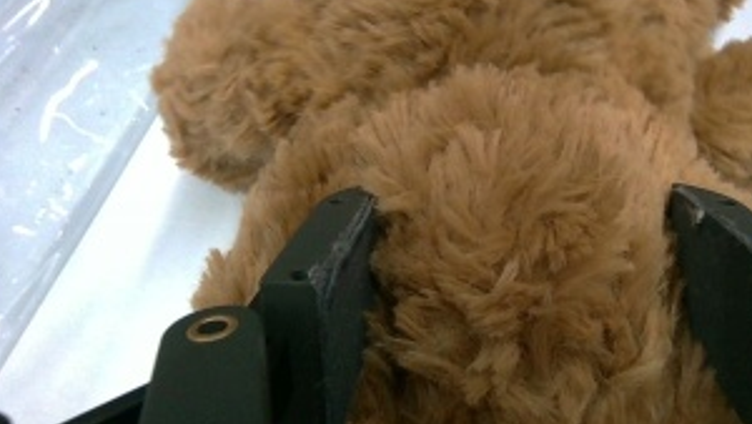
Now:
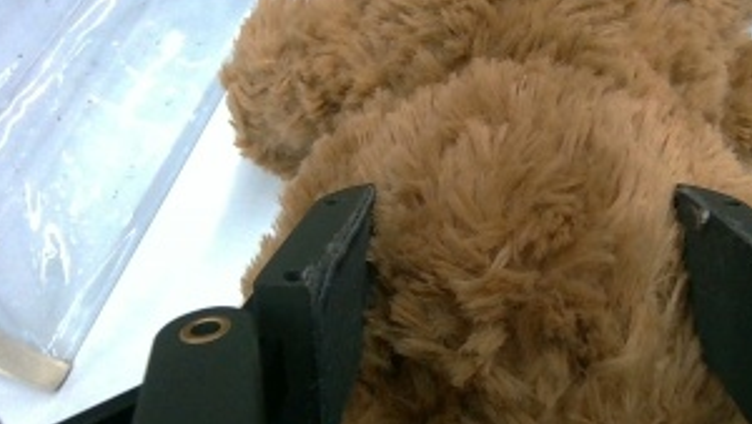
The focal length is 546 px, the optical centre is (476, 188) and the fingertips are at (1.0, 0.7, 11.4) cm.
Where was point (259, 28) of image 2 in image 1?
[196, 29]
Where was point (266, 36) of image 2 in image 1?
[206, 38]
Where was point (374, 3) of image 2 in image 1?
[331, 7]
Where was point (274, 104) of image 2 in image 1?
[218, 112]
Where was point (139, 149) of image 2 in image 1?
[71, 160]
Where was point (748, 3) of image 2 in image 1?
[712, 16]
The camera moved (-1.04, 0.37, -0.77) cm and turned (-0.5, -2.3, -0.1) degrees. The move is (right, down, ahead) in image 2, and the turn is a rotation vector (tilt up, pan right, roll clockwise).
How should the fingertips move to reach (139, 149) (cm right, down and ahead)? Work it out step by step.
In image 1: (71, 160)
Lens distortion: small
With the camera's turn undone = (71, 160) rotated by (0.5, 2.3, 0.1) degrees = (104, 155)
Shift in x = 104 - 139 = -35 px
Pixels from centre = 104 - 476 = -372 px
Depth = (focal length * move right - pixels from centre * move ahead) / shift = (546 * (-1.04) - (-372) * (-0.77)) / (-35) = (-567.84 - 286.44) / (-35) = -854.28 / (-35) = 24.4 cm
Right of the camera ~ -15.2 cm
Down from the camera ~ -1.8 cm
Offset = (right, down, depth) - fingertips = (-15.2, -1.8, 24.4) - (1.0, 0.7, 11.4) = (-16.2, -2.5, 13.0) cm
If I closed now, would that point be between the fingertips? no
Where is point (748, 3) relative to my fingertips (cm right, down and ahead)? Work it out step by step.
In image 1: (712, 16)
Lens distortion: small
With the camera's turn undone = (712, 16) rotated by (0.5, 2.3, 0.1) degrees = (740, 8)
Shift in x = 740 - 748 = -8 px, too small to triangulate
Depth by eye ~ 15.4 cm
Right of the camera = (x - centre x) * depth / focal length = (748 - 476) * 15.4 / 546 = 7.7 cm
Down from the camera = (y - centre y) * depth / focal length = (3 - 188) * 15.4 / 546 = -5.2 cm
Offset = (right, down, depth) - fingertips = (7.7, -5.2, 15.4) - (1.0, 0.7, 11.4) = (6.7, -5.9, 4.0) cm
If I closed now, would that point be between the fingertips? no
